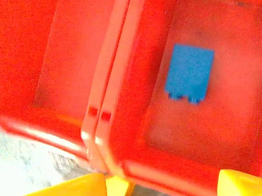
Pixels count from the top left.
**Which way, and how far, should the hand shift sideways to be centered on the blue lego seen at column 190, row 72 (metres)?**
0.023 metres to the right

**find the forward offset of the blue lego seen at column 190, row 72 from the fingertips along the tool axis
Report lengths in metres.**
about 0.106 metres

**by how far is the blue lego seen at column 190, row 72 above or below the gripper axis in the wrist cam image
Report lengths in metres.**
0.005 metres up

